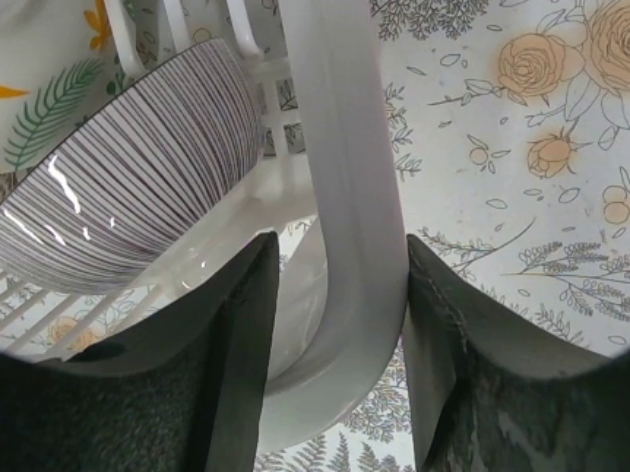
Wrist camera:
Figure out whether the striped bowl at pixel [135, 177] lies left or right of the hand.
Left.
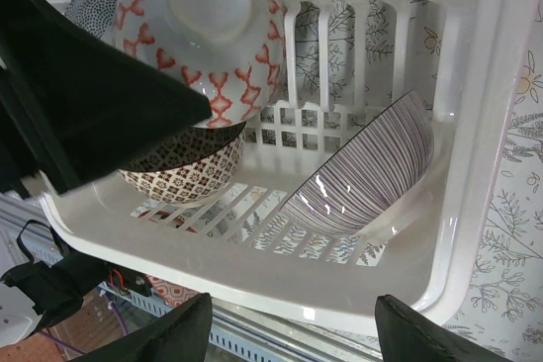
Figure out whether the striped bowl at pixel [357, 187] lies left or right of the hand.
Right.
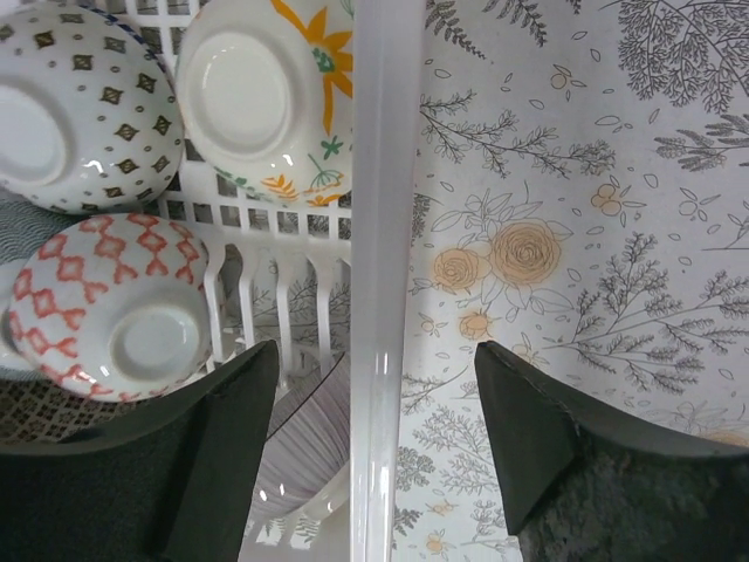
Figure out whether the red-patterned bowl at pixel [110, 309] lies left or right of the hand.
Left.
